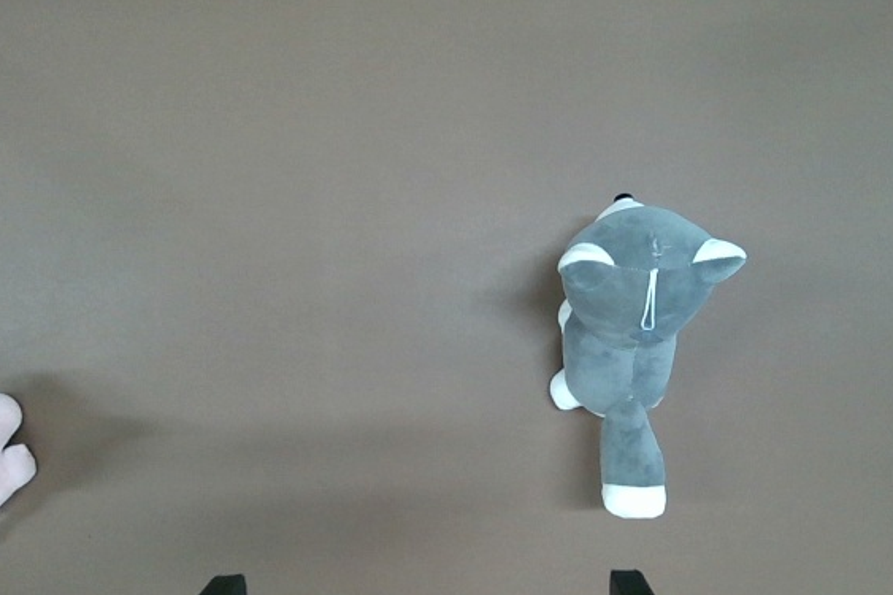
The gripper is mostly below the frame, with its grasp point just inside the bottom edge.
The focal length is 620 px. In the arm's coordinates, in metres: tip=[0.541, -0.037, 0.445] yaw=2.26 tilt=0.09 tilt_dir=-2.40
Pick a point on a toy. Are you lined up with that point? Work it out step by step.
Toy: pixel (641, 268)
Going straight down, the gripper lands at: (457, 407)
Error right in the image ≈ 0.140 m
Error up in the image ≈ 0.117 m
Image right, in the arm's axes = (cos(yaw), sin(yaw)) = (cos(2.26), sin(2.26)) = (-0.636, 0.772)
Image up, in the arm's axes = (-sin(yaw), cos(yaw)) = (-0.772, -0.636)
Move = error right × image right + error up × image up = 0.140 × (-0.636, 0.772) + 0.117 × (-0.772, -0.636) = (-0.179, 0.034) m
Target = tip + move = (0.541, -0.037) + (-0.179, 0.034) = (0.362, -0.003) m
Length of the move = √((-0.179)² + 0.034²) = 0.182 m
Lined up (within 0.02 m)? 0.182 ≥ 0.02, so no
